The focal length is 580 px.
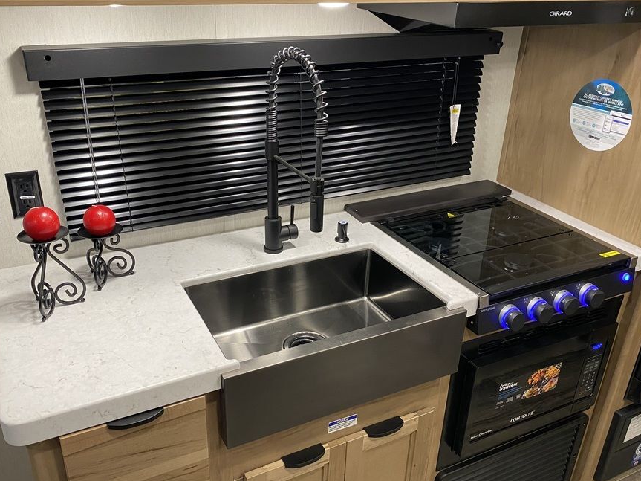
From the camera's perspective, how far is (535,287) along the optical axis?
5.52ft

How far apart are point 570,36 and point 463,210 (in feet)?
2.26

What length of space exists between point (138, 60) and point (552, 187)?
4.91ft

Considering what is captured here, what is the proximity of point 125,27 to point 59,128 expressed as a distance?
0.32 m

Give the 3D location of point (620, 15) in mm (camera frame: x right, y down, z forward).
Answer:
(868, -652, 1679)

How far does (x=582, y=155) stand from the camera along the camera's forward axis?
6.57 ft

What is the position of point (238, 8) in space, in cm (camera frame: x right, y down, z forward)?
(-23, -65, 163)

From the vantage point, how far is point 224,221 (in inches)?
73.6

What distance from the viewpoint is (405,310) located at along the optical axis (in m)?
1.75

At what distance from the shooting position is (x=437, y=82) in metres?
2.04

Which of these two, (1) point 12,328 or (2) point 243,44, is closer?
(1) point 12,328

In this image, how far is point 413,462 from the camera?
1.71 meters

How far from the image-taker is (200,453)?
1.32 m

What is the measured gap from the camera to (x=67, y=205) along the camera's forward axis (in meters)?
1.62

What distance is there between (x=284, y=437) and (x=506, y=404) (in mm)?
743

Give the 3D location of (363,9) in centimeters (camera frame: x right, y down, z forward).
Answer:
(13, -71, 178)

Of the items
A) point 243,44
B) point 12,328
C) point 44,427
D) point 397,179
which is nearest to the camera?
point 44,427

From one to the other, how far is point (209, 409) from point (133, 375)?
196mm

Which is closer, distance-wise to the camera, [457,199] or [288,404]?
[288,404]

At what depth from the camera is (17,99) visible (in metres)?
1.48

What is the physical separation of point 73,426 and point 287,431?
20.3 inches

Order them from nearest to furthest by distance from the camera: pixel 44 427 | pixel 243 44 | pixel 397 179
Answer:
pixel 44 427
pixel 243 44
pixel 397 179

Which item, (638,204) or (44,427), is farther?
(638,204)
